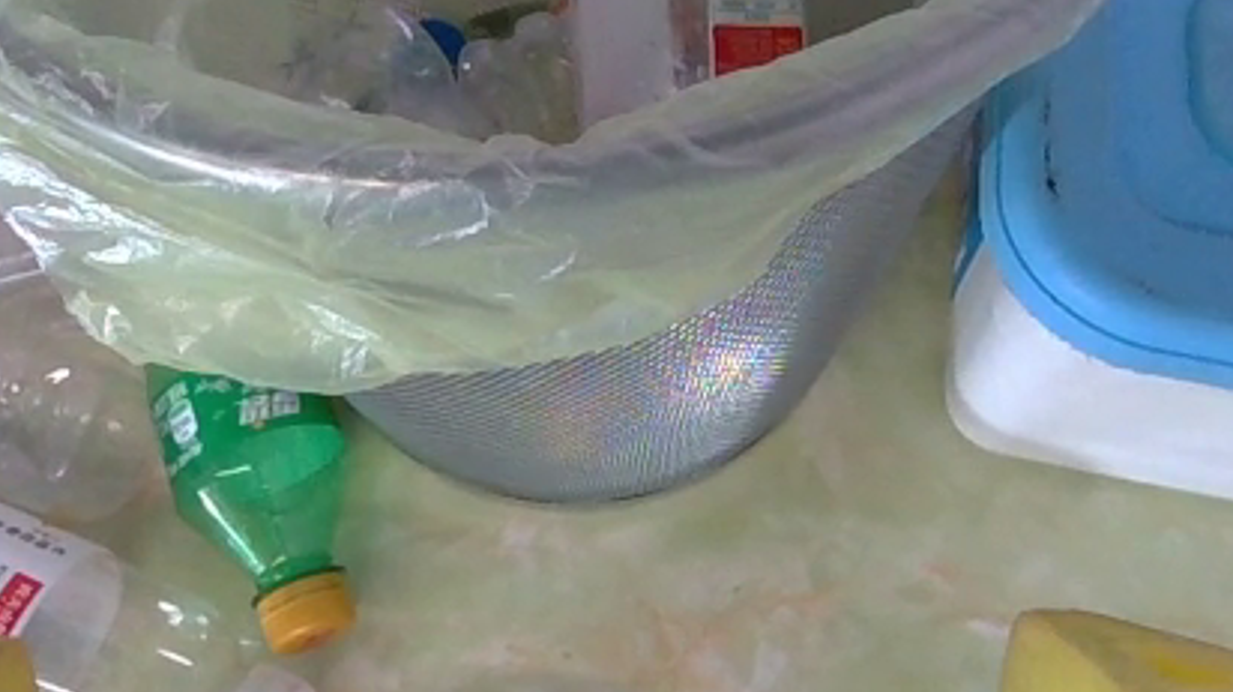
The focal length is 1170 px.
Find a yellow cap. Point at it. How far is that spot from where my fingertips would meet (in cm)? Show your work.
Where the fingertips would meet: pixel (518, 680), depth ~ 9.3 cm
Yellow cap: pixel (303, 612), depth ~ 37.3 cm
Ahead = object depth - fingertip depth = 37.3 - 9.3 = 28.0 cm
Right of the fingertips ~ -6.3 cm
Down from the fingertips ~ 8.8 cm
Distance = sqrt(ahead**2 + right**2 + down**2) = sqrt(28.0**2 + (-6.3)**2 + 8.8**2) = 30.0 cm
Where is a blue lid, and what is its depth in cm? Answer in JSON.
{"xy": [1216, 178], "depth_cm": 25.8}
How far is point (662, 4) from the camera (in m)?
0.350
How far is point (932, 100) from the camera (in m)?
0.167
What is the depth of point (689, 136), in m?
0.162
